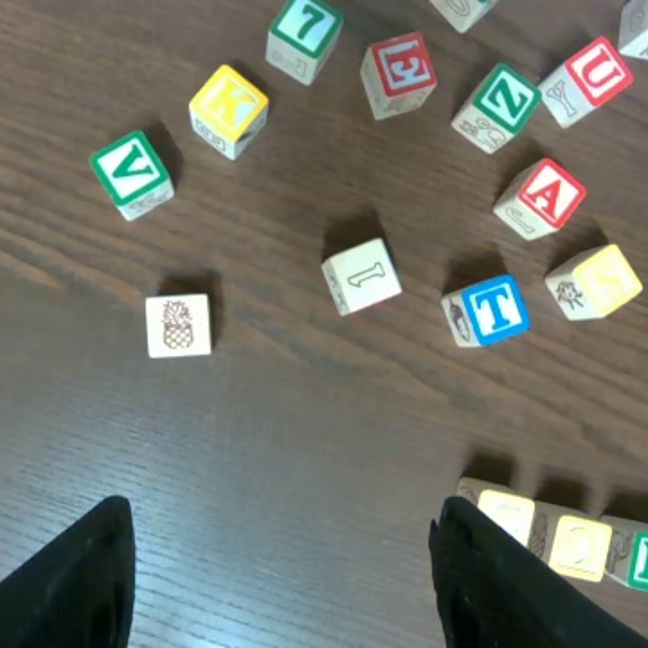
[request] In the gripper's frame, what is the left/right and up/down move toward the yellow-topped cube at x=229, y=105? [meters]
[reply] Go 0.025 meters to the left and 0.042 meters up.
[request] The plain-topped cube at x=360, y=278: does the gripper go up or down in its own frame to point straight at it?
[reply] To aim directly at the plain-topped cube at x=360, y=278, the end effector must shift, in its own frame, down.
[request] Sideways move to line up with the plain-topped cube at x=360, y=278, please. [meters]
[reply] 0.041 meters to the right, roughly.
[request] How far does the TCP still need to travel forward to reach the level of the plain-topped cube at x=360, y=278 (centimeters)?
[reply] Approx. 20.7 centimeters.
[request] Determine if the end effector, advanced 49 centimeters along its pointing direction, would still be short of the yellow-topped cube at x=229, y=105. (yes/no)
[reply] no
